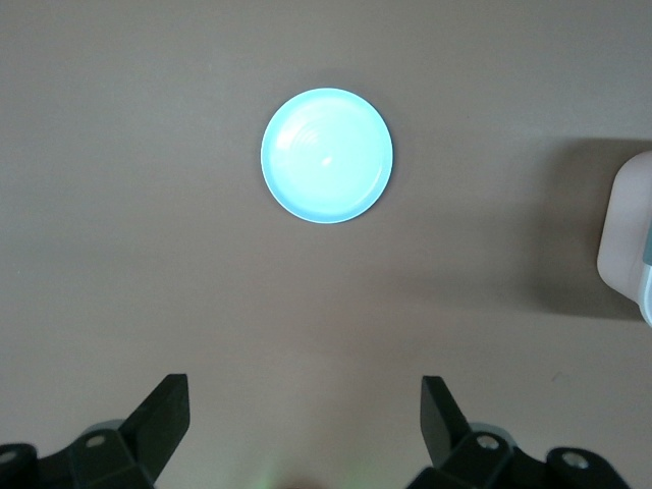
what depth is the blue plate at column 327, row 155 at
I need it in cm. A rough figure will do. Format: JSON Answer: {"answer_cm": 57}
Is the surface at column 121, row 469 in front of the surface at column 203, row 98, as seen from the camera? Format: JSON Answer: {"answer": true}
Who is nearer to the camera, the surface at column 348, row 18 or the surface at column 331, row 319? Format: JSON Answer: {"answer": "surface at column 348, row 18"}
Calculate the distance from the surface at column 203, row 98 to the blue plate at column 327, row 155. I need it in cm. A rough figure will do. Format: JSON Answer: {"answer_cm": 20}
